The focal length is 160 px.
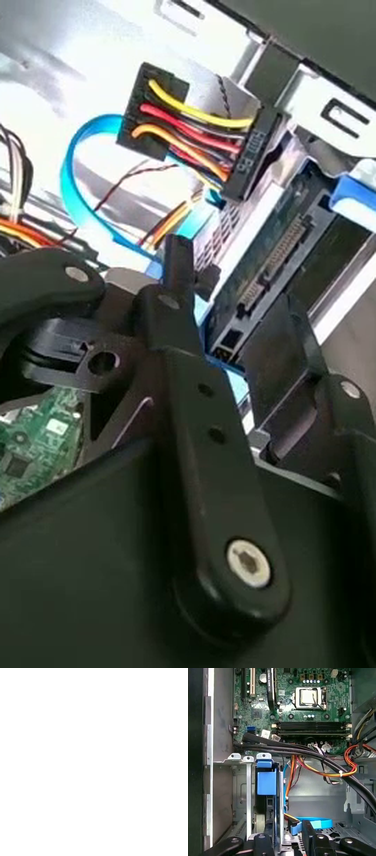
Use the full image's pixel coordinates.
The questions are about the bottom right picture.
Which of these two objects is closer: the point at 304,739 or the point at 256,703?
the point at 304,739

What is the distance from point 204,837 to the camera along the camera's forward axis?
16.2cm

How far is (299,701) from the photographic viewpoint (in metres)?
0.321

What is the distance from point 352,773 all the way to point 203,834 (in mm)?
215

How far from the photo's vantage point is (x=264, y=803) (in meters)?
0.180

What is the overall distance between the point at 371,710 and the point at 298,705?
14.7 centimetres

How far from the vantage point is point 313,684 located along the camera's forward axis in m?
0.327

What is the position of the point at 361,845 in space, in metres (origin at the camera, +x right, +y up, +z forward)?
(0.050, -0.053, 0.097)

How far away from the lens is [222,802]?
25.8 cm

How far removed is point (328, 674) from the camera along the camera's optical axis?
33.1 centimetres

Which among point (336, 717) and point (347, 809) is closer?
point (347, 809)

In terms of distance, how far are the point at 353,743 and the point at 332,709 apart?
0.275ft

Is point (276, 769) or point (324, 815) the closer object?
point (276, 769)

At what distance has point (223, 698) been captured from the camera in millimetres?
267

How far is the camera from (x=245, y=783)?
1.076 ft

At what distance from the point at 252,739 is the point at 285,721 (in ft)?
0.319

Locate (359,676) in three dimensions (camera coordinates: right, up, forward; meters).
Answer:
(0.153, 0.170, 0.309)
